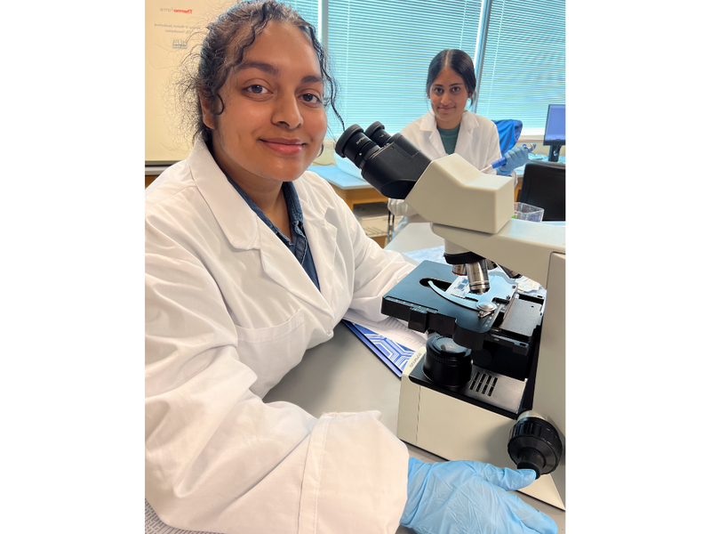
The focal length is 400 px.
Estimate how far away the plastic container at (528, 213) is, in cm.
119.4
